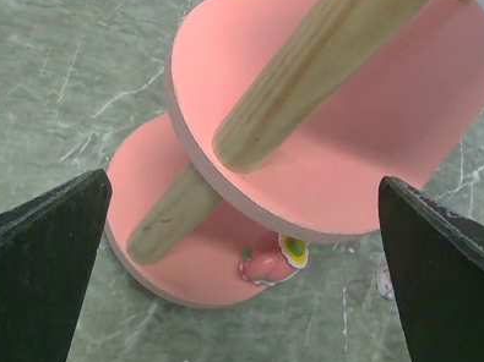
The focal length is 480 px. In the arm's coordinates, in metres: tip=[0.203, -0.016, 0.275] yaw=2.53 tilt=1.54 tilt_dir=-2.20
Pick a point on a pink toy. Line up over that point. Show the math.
Pink toy: pixel (277, 257)
Spot straight below the gripper: (72, 350)
Gap right in the picture ≈ 0.118 m
Gap up in the picture ≈ 0.063 m
Picture right, in the arm's axes = (cos(yaw), sin(yaw)) = (cos(2.53), sin(2.53)) = (-0.819, 0.574)
Picture up, in the arm's axes = (-sin(yaw), cos(yaw)) = (-0.574, -0.819)
Move = gap right * picture right + gap up * picture up = 0.118 * (-0.819, 0.574) + 0.063 * (-0.574, -0.819) = (-0.133, 0.016) m
Target = tip + move = (0.203, -0.016) + (-0.133, 0.016) = (0.070, 0.000) m
Distance to move = sqrt((-0.133)^2 + 0.016^2) = 0.134 m
Lined up already (within 0.02 m)? 0.134 >= 0.02, so no
